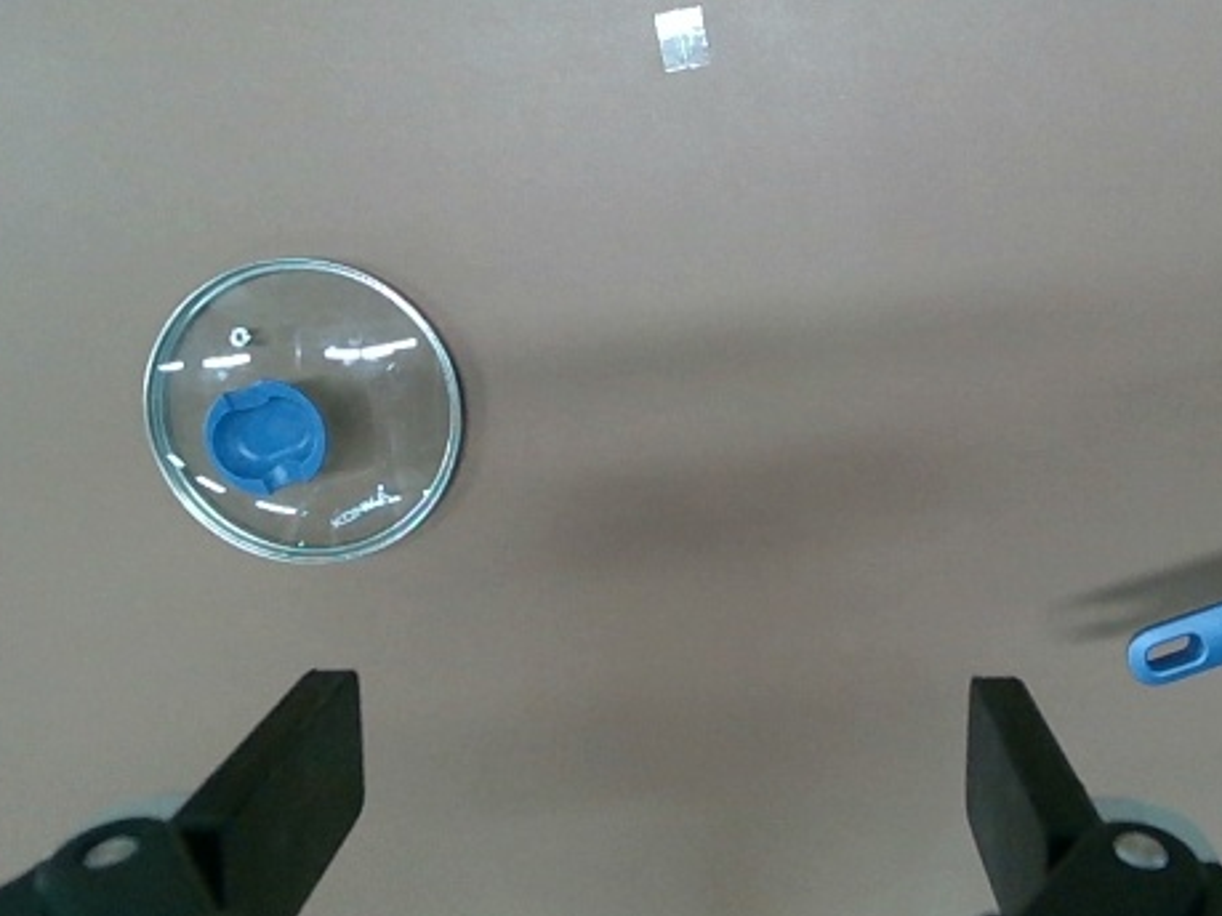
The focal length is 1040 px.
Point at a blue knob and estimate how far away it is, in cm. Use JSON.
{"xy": [267, 443], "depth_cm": 51.5}
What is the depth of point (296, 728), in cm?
13.0
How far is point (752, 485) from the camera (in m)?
0.57
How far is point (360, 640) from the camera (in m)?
0.59
